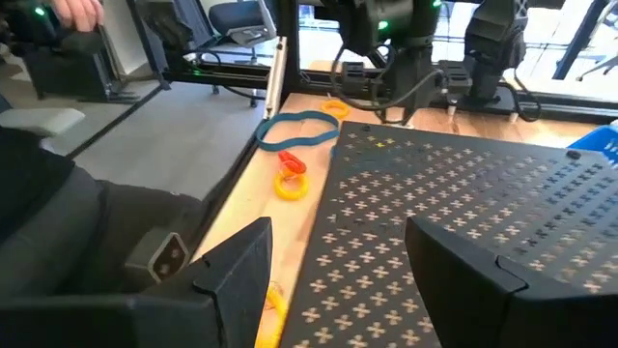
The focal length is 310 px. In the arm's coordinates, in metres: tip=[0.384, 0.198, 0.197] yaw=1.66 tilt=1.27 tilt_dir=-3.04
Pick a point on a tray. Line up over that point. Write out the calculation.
Tray: pixel (463, 213)
Going straight down, the gripper lands at: (342, 325)
Error right in the image ≈ 0.086 m
Error up in the image ≈ 0.074 m
Image right, in the arm's axes = (cos(yaw), sin(yaw)) = (cos(1.66), sin(1.66)) = (-0.089, 0.996)
Image up, in the arm's axes = (-sin(yaw), cos(yaw)) = (-0.996, -0.089)
Move = error right · image right + error up · image up = 0.086 · (-0.089, 0.996) + 0.074 · (-0.996, -0.089) = (-0.081, 0.079) m
New position = tip + move = (0.384, 0.198) + (-0.081, 0.079) = (0.303, 0.277) m
Distance to move = √((-0.081)² + 0.079²) = 0.113 m
Lined up before the move (within 0.02 m)? 0.113 ≥ 0.02, so no
